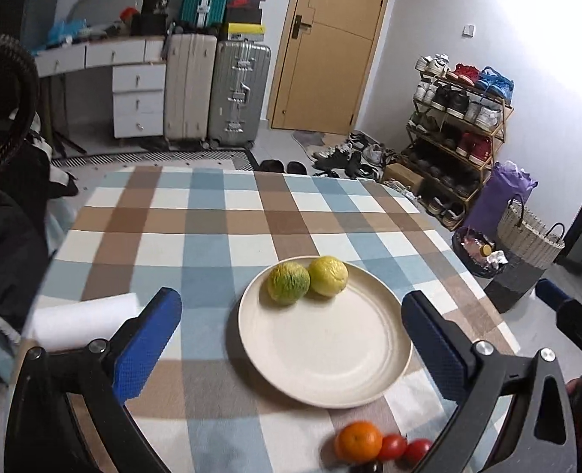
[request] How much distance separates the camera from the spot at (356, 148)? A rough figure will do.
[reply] 2.3m
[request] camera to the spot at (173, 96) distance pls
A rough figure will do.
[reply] 1.4m
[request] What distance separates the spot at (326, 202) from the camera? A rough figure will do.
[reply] 0.5m
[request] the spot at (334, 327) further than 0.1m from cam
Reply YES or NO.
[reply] YES
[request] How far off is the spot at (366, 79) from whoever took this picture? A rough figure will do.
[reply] 2.3m
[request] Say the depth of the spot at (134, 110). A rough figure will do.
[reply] 1.3m
